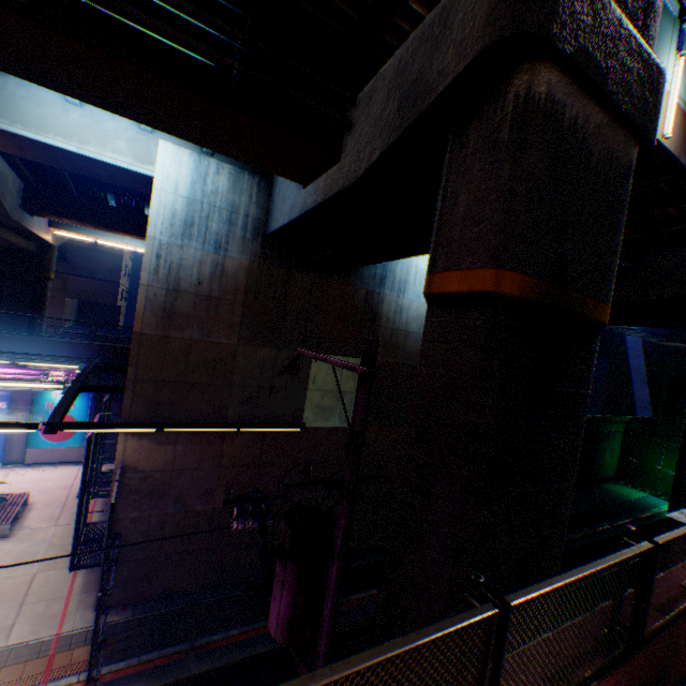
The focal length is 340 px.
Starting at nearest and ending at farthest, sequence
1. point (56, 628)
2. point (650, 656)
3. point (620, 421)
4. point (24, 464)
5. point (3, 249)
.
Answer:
point (650, 656)
point (56, 628)
point (24, 464)
point (3, 249)
point (620, 421)

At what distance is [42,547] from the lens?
1332cm

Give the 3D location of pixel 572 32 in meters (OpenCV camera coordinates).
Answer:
(3.07, -4.14, 4.58)

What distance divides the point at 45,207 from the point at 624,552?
25043 millimetres

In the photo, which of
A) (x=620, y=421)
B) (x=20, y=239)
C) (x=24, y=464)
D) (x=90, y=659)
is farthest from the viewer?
(x=620, y=421)

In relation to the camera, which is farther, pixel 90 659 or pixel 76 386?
pixel 76 386

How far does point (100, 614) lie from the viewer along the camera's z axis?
32.1ft

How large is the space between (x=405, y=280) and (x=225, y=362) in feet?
28.4

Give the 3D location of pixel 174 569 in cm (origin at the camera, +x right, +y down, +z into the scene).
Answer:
(-592, 795, 1202)

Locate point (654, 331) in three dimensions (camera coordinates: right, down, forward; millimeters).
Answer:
(26568, -960, 29266)

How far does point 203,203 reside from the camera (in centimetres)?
1134

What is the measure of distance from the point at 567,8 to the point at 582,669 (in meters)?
7.69

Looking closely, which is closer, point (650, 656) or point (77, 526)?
point (650, 656)

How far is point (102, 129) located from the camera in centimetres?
991

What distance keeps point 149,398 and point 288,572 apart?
28.0ft

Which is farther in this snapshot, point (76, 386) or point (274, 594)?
point (76, 386)

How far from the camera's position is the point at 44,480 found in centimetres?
1794

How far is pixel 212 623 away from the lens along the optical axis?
36.8ft

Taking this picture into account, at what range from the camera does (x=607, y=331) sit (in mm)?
43250

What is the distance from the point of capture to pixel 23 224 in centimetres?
1791

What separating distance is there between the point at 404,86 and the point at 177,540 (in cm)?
1456

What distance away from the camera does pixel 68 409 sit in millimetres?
9914

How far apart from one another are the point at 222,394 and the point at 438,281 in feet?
30.9
